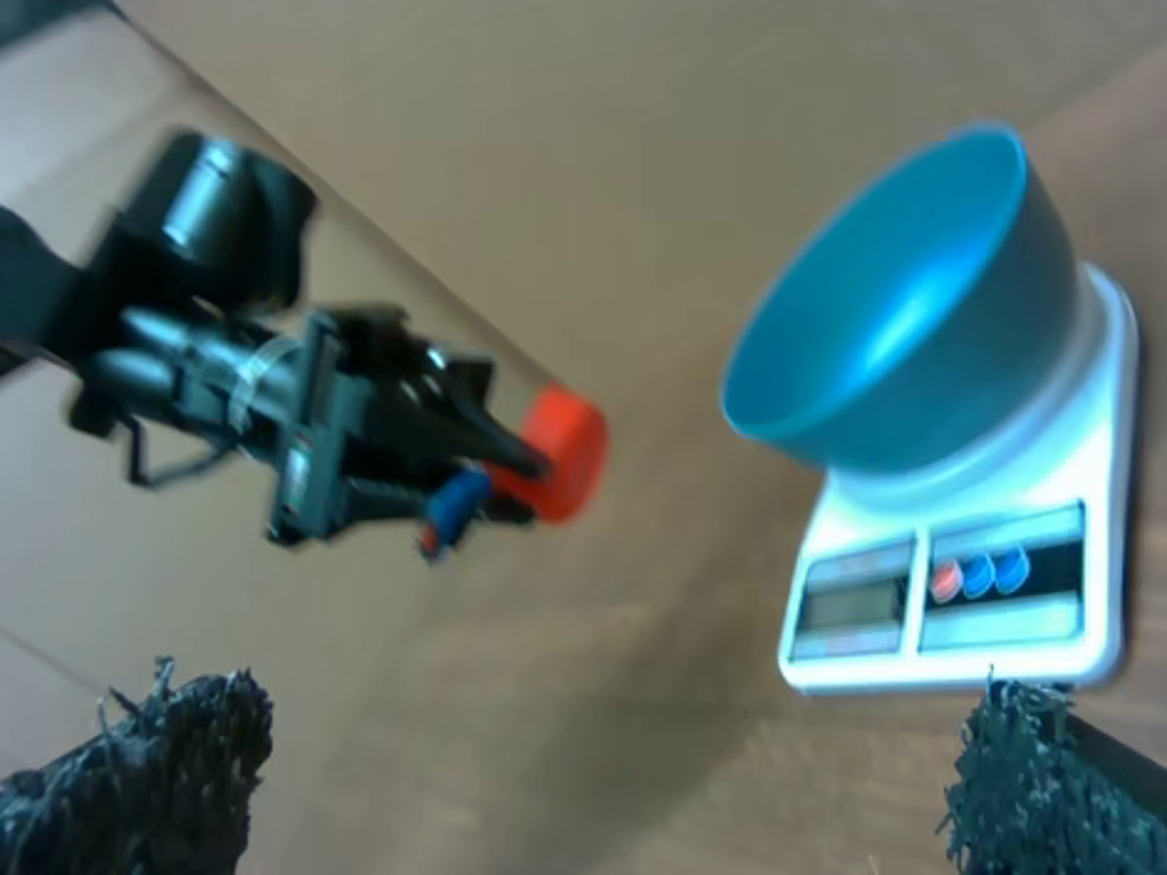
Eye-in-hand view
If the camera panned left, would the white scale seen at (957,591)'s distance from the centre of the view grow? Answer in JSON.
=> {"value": "yes"}
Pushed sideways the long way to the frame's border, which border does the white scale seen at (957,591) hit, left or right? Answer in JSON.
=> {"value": "left"}
